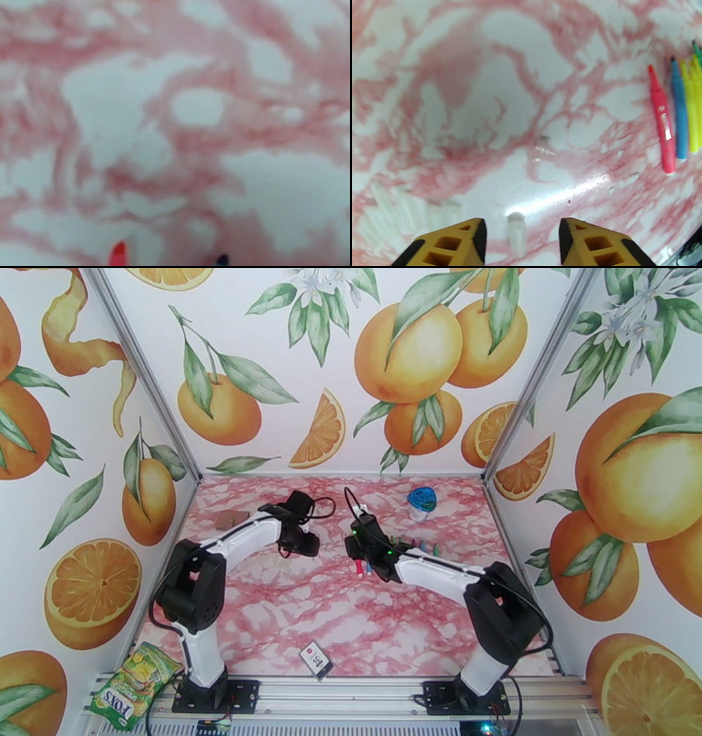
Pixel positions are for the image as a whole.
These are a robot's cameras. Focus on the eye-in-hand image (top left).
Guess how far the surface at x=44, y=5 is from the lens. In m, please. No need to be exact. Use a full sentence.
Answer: The z-distance from the camera to the surface at x=44, y=5 is 0.25 m.
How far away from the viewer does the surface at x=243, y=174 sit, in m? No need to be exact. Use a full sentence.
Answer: The distance between the lens and the surface at x=243, y=174 is 0.22 m.
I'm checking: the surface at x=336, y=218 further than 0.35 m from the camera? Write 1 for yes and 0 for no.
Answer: 0
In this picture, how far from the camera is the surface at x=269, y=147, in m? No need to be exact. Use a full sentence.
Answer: The range from the camera to the surface at x=269, y=147 is 0.22 m.
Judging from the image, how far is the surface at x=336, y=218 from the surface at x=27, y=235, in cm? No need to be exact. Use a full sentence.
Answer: The segment joining the surface at x=336, y=218 and the surface at x=27, y=235 has a length of 16 cm.
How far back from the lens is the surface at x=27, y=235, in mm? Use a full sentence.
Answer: The camera is separated from the surface at x=27, y=235 by 188 mm.
